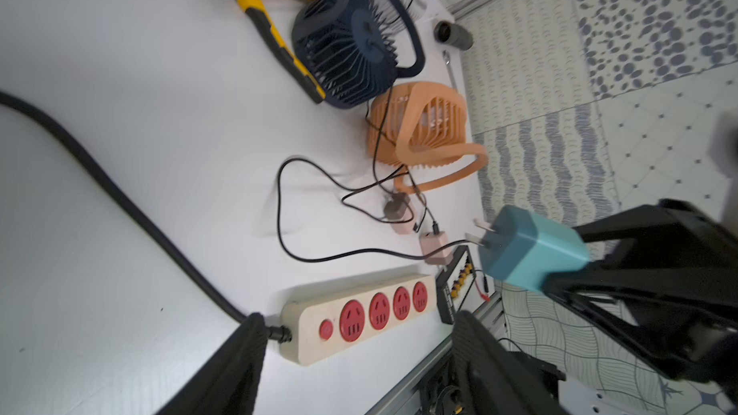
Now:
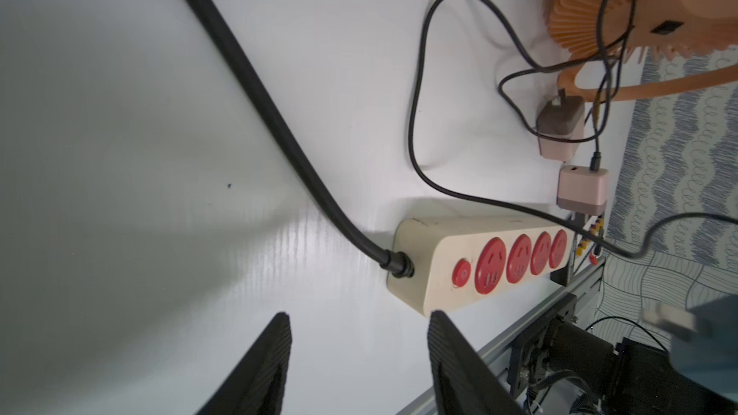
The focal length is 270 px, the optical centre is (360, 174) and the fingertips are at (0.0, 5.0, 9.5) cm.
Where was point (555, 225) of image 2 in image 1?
[414, 279]
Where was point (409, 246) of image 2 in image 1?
[288, 320]
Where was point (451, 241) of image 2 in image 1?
[312, 309]
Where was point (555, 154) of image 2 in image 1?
[403, 231]
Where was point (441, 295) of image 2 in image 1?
[312, 348]
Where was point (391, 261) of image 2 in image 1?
[273, 332]
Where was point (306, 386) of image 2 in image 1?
out of view
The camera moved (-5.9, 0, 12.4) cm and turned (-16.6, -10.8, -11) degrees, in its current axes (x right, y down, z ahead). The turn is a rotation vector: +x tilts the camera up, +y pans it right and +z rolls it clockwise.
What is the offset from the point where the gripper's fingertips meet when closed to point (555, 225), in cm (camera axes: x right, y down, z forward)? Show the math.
In image 1: (414, 279)
Lens distortion: small
With the camera's turn undone = (414, 279) rotated by (16.6, 10.8, 11) degrees = (450, 212)
Disparity in x = 450 - 555 = -105 px
Pixels from centre = 450 - 360 = 90 px
Depth = (focal length * move right - pixels from centre * move ahead) / disparity = (270 * (-5.9) - 90 * 12.4) / (-105) = (-1593 - 1116) / (-105) = -2709 / (-105) = 25.8 cm
Right of the camera: about 18.7 cm
Down from the camera: about 4.6 cm
Offset = (right, down, depth) - fingertips = (18.7, 4.6, 25.8) - (0.0, 5.0, 9.5) = (18.7, -0.4, 16.3) cm
Would closing now pinch that exact spot? no
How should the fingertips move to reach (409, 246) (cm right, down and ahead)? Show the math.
In image 1: (288, 320)
Lens distortion: small
With the camera's turn undone = (288, 320) rotated by (16.6, 10.8, 11) degrees = (329, 218)
Disparity in x = 329 - 409 = -80 px
Pixels from centre = 329 - 360 = -31 px
Depth = (focal length * move right - pixels from centre * move ahead) / disparity = (270 * (-5.9) - (-31) * 12.4) / (-80) = (-1593 - (-384.4)) / (-80) = -1208.6 / (-80) = 15.1 cm
Right of the camera: about 2.8 cm
Down from the camera: about 3.8 cm
Offset = (right, down, depth) - fingertips = (2.8, 3.8, 15.1) - (0.0, 5.0, 9.5) = (2.8, -1.2, 5.6) cm
Would closing now pinch that exact spot? no
